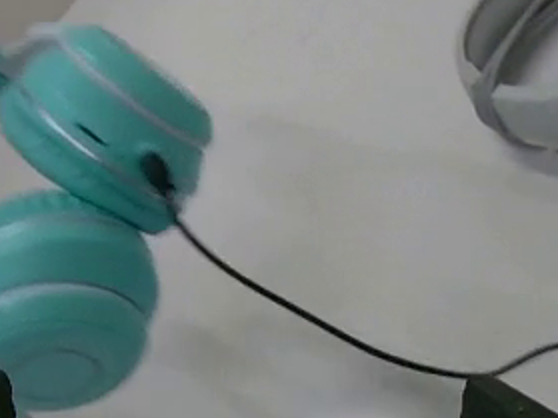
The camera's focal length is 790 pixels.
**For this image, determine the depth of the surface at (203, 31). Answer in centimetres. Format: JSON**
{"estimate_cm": 74.3}

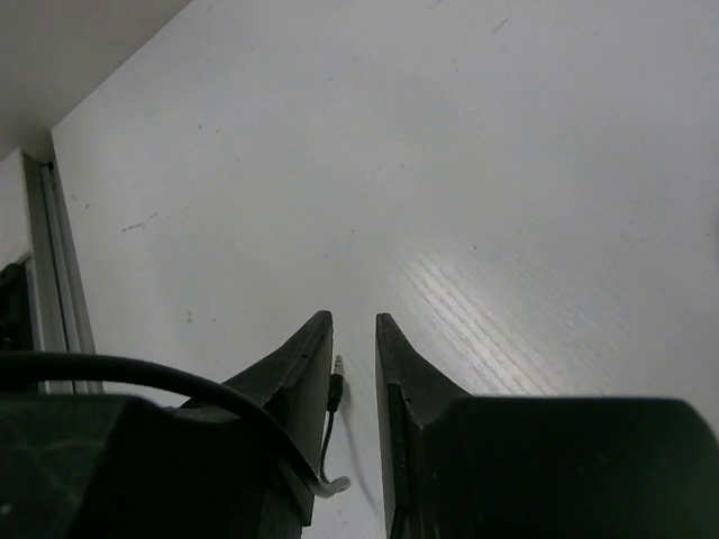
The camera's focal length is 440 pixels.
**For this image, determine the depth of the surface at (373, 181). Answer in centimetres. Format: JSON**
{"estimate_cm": 29.2}

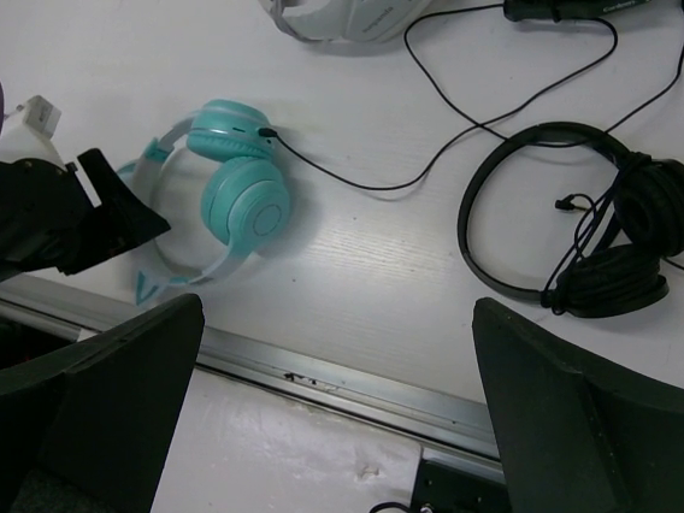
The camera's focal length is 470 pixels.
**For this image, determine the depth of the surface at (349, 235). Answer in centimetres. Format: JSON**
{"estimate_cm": 45.3}

